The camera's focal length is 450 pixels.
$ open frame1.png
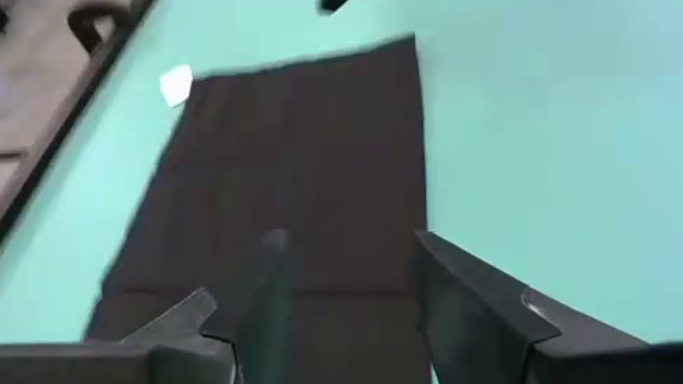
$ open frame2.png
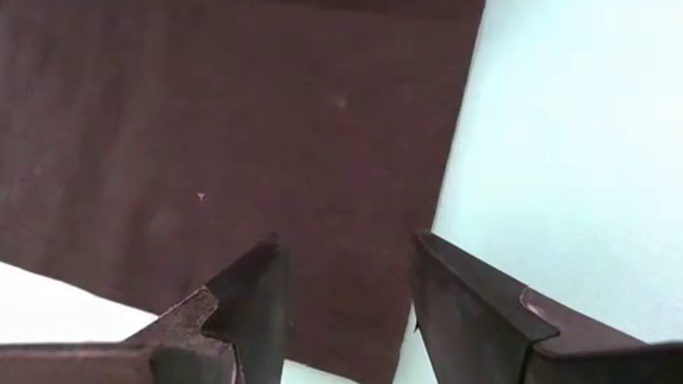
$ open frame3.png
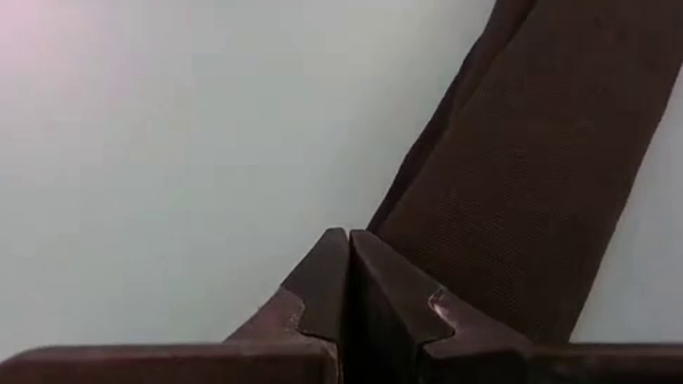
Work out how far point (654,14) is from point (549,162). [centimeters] 6.8cm
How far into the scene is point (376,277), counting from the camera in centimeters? 8.2cm
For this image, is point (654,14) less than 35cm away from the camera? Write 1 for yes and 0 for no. 1
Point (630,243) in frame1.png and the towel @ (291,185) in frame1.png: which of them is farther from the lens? the towel @ (291,185) in frame1.png
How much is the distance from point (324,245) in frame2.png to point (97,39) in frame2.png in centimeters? 12.4cm
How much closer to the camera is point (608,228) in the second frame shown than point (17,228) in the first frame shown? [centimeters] 25.4cm
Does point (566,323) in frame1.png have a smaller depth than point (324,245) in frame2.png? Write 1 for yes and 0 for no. 1
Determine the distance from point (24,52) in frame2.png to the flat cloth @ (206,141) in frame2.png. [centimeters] 9.5cm
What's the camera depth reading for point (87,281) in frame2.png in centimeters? 15.6cm
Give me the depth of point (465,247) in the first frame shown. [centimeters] 27.4cm
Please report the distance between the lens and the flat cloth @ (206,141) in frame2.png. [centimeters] 15.8cm
